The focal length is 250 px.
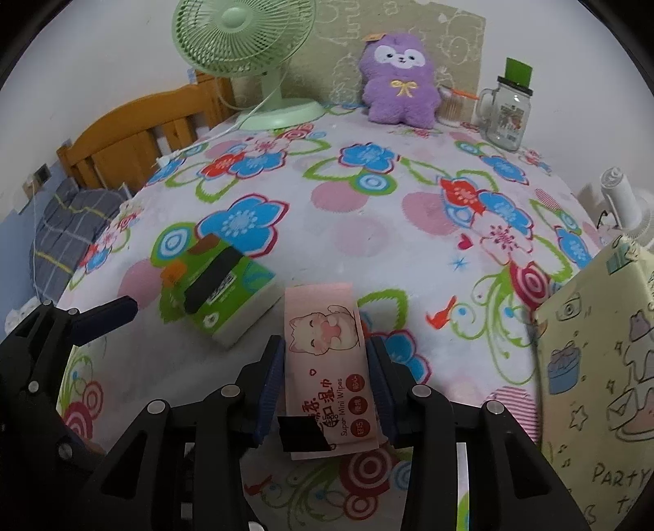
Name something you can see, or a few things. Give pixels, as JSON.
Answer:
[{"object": "yellow printed fabric box", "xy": [601, 376]}]

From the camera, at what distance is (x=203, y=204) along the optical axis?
235 millimetres

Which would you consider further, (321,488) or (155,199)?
(155,199)

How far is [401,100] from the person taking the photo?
32.4cm

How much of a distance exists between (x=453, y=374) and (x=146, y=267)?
25.1 cm

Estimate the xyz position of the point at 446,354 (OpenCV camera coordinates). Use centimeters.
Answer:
(7.2, 4.4, 13.3)

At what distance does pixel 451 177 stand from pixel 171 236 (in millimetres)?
310

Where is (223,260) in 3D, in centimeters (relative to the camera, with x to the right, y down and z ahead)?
(-6.5, -1.3, 15.2)

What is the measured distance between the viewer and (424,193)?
0.229 meters

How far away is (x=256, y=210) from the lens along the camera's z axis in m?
0.220

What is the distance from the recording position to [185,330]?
149 mm

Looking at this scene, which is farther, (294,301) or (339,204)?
(339,204)

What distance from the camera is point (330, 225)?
202mm

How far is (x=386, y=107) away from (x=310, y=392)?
42.4 cm

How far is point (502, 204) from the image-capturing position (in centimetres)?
22.2

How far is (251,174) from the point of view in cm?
26.5

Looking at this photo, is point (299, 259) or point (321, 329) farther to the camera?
point (299, 259)

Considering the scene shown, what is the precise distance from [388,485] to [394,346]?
0.262ft
